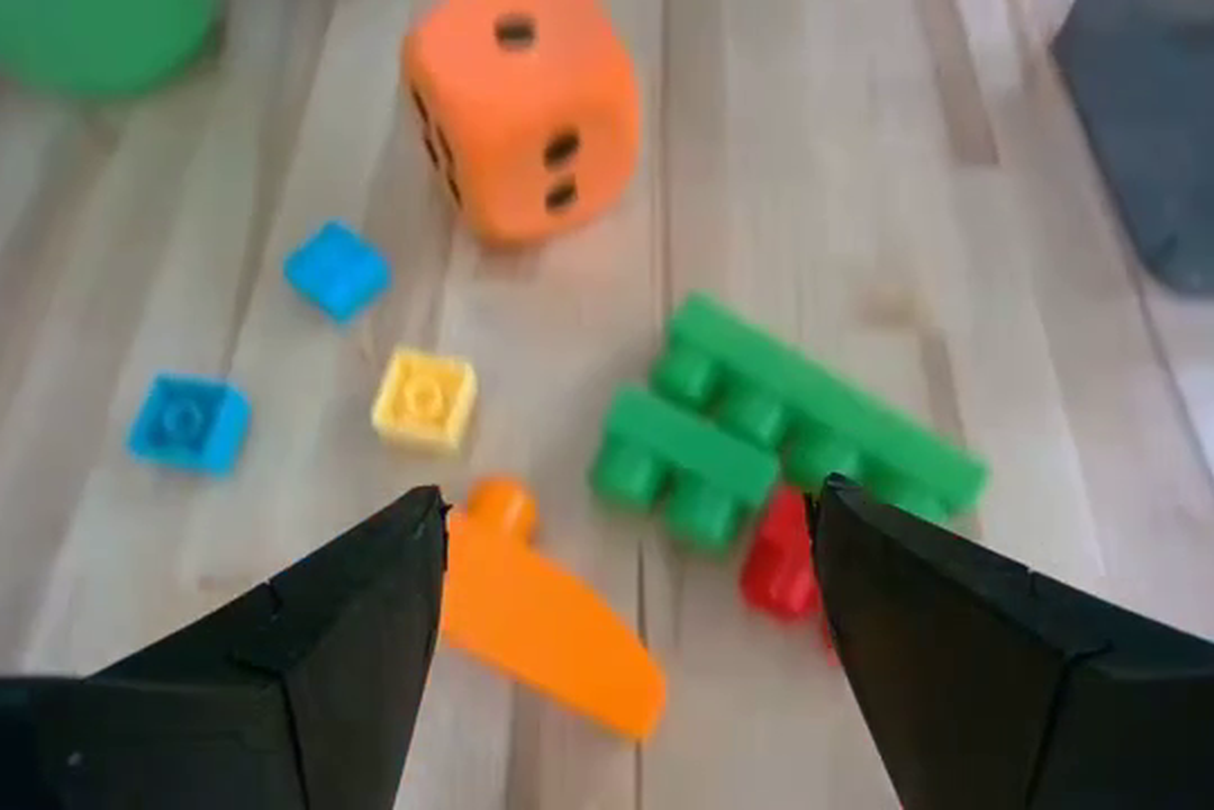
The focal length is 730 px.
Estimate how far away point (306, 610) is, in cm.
6.8
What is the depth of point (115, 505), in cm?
28.6
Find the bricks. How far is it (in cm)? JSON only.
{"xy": [781, 428], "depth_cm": 27.2}
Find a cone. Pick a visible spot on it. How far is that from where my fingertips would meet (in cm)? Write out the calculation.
Where the fingertips would meet: at (642, 523), depth ≈ 10.9 cm
Cone: at (542, 619), depth ≈ 23.6 cm
Ahead = object depth − fingertip depth = 23.6 − 10.9 = 12.7 cm
Right of the fingertips ≈ -2.0 cm
Down from the fingertips ≈ 5.3 cm
Total distance = √(ahead² + right² + down²) = √(12.7² + (-2.0)² + 5.3²) = 13.9 cm
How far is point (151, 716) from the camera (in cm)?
4.3
